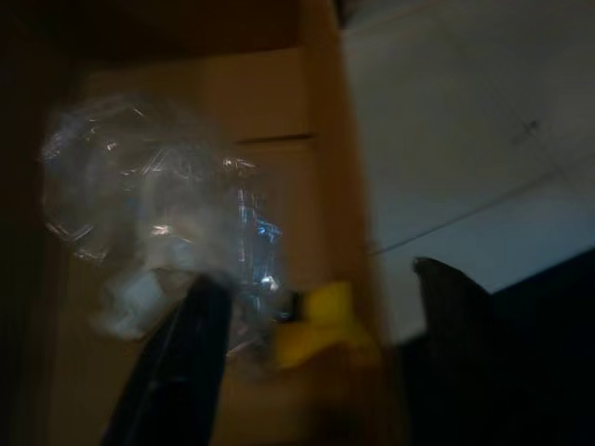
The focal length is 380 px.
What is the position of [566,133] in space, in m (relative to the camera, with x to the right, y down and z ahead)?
(0.632, -0.202, 0.894)

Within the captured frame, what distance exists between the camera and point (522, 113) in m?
0.894

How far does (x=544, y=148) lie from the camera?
889 millimetres

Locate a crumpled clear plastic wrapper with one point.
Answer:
[150, 214]

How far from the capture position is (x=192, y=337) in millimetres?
74

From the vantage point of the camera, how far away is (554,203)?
0.876 meters

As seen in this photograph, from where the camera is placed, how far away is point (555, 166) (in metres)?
0.884

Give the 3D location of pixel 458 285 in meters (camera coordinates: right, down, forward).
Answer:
(0.038, 0.016, 0.091)

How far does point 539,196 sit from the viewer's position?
875 millimetres

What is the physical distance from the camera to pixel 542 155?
0.886m

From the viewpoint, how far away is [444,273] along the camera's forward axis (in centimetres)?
9.8
